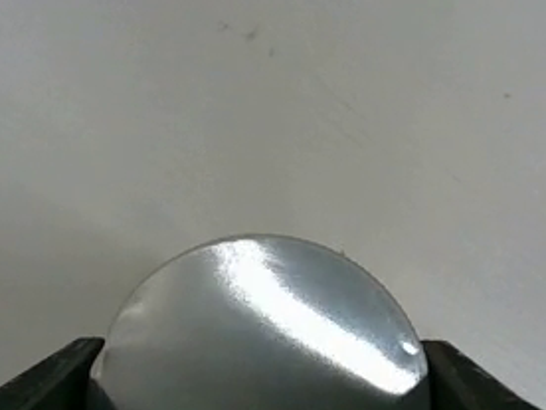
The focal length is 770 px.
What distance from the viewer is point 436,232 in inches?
11.53

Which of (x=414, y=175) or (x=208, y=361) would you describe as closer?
(x=208, y=361)

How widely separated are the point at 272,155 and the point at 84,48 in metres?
0.08

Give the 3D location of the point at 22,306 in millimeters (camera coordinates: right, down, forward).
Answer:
(-90, 37, 278)

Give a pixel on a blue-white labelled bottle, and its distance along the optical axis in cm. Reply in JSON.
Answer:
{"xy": [258, 401], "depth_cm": 12.5}

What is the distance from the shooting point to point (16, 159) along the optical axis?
289mm

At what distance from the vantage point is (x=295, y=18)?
1.011 ft

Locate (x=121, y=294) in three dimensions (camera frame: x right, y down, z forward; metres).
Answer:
(-0.055, 0.033, 0.281)

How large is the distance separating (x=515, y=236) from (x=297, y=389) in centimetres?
19.2

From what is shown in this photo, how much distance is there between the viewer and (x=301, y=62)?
0.30 m

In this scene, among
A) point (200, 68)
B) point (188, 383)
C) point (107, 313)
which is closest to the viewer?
point (188, 383)

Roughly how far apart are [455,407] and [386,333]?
0.02m

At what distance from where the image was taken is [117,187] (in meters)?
0.29

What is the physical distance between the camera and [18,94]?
295 mm

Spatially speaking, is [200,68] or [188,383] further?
[200,68]

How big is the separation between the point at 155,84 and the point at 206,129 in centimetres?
2.6

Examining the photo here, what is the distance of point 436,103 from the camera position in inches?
11.98

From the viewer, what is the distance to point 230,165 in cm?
29.3
